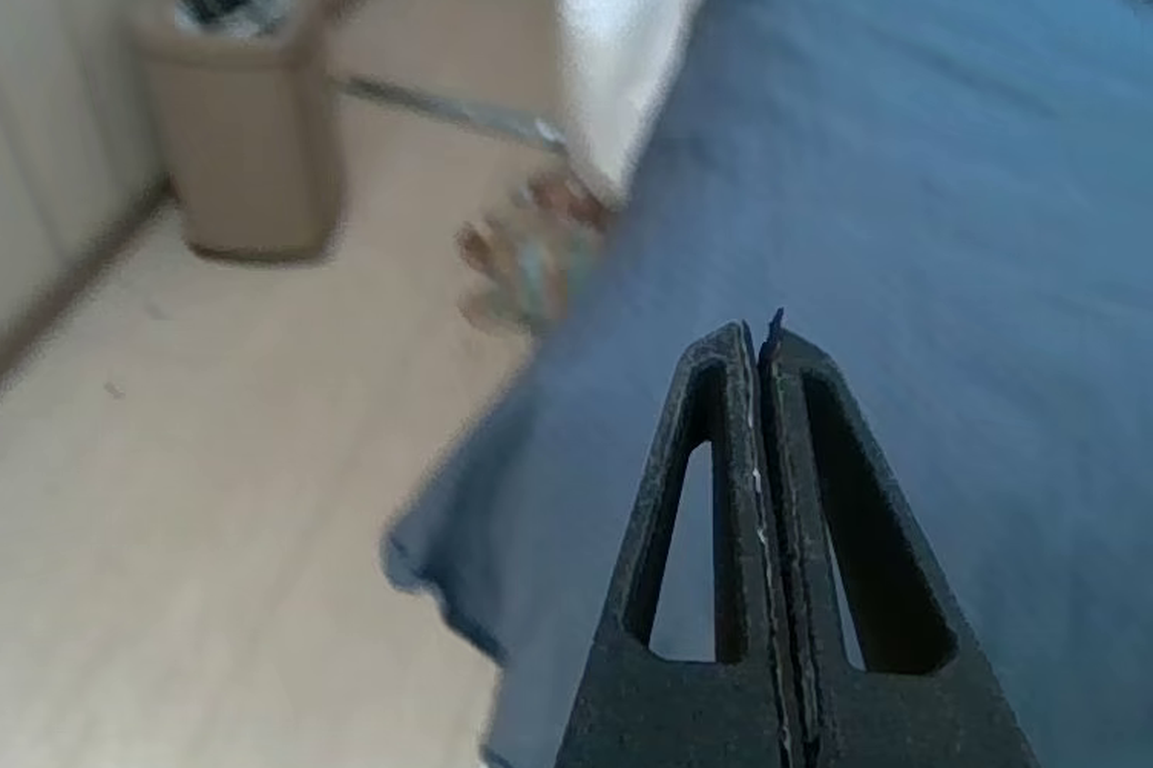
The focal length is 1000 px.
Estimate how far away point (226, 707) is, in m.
0.712
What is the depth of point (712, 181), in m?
0.396
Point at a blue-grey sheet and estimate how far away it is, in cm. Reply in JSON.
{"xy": [1152, 132], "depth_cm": 46.3}
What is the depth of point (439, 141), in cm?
115.6
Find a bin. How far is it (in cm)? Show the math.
Pixel: (239, 94)
Opposite edges: (155, 118), (328, 99)
Size in the image = sqrt((328 - 155)**2 + (118 - 99)**2) = 174 px
Real size ~ 15.3 cm
Depth = focal length * real size / size in the image = 1000 * 15.3 / 174 = 87.9 cm
